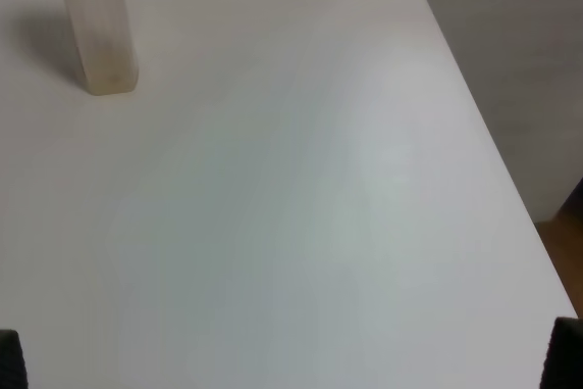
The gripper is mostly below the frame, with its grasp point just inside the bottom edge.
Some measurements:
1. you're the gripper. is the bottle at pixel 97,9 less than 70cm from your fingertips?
yep
